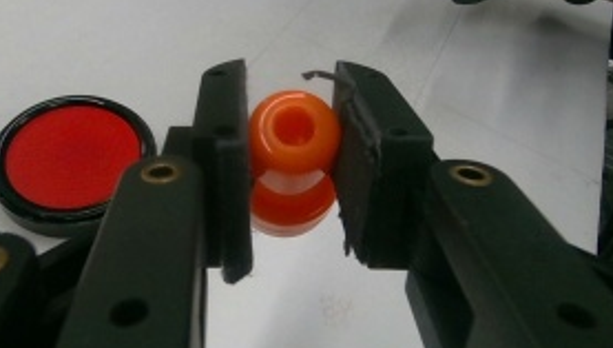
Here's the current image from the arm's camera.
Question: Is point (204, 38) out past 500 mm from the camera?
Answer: no

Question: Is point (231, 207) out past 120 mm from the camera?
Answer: no

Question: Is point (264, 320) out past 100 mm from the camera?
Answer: yes

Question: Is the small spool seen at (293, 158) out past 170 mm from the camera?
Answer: no

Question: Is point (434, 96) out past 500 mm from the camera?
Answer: no

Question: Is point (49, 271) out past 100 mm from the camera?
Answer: no

